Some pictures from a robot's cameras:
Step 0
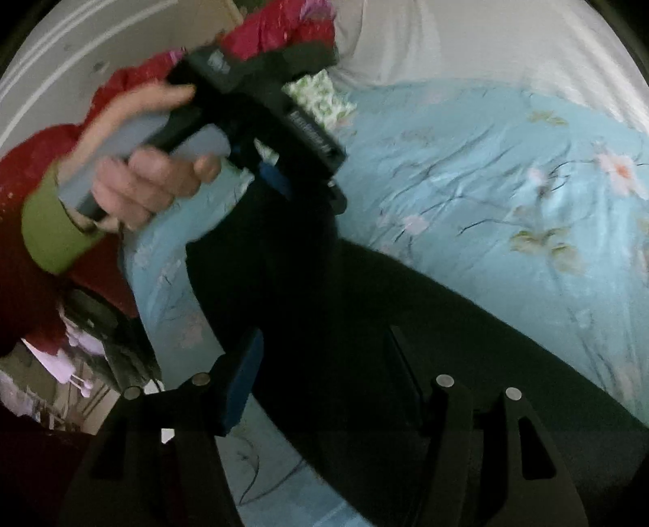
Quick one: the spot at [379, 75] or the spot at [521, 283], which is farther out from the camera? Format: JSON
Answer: {"result": "spot at [379, 75]"}
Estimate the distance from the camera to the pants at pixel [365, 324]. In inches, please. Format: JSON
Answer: {"result_in": 6.6}
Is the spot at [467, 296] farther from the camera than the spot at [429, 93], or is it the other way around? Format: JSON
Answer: {"result": "spot at [429, 93]"}
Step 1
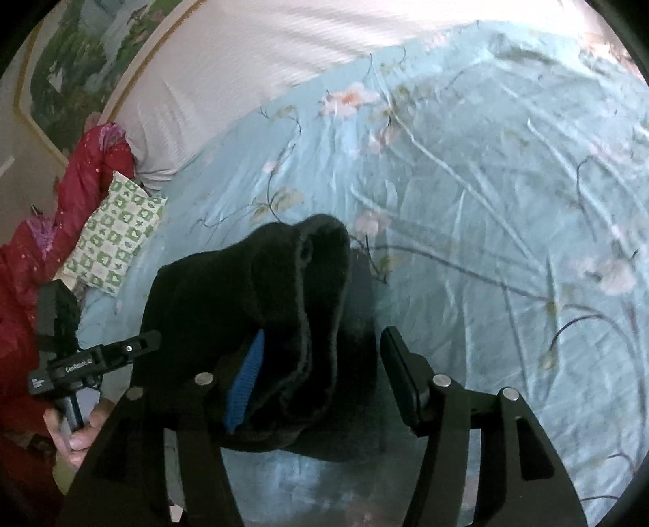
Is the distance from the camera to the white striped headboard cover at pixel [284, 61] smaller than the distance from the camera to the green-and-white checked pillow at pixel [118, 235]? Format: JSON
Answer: {"result": true}
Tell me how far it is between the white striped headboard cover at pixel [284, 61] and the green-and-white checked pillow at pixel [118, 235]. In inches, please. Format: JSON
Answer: {"result_in": 24.8}
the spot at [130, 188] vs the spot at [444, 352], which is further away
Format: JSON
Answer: {"result": "spot at [130, 188]"}
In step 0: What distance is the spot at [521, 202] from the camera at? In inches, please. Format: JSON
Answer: {"result_in": 7.4}
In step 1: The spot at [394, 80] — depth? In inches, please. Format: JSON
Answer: {"result_in": 12.2}
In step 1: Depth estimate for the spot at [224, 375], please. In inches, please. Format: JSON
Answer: {"result_in": 3.1}
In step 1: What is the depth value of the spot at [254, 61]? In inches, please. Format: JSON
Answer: {"result_in": 15.7}
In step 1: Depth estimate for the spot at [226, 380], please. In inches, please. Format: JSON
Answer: {"result_in": 3.0}
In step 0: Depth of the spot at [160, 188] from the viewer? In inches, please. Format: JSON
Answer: {"result_in": 5.3}
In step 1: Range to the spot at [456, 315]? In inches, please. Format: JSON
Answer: {"result_in": 4.4}
